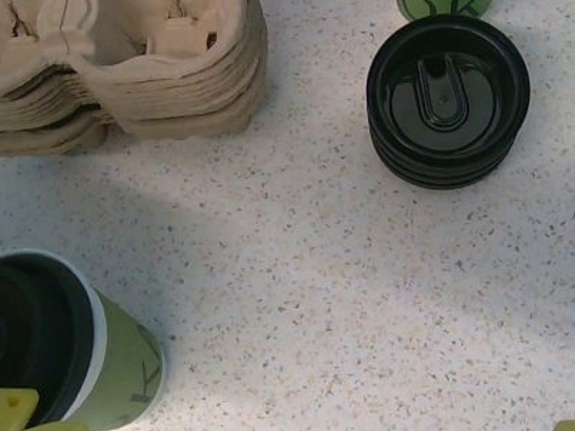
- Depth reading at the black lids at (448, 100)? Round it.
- It's 33 cm away.
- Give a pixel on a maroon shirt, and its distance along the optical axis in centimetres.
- There isn't a maroon shirt in this view.
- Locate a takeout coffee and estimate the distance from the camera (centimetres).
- (117, 371), 26 cm
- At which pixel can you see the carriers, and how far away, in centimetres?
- (89, 43), 32 cm
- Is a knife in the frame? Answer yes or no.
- no
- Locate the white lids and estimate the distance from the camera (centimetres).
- I can't find the white lids in this picture.
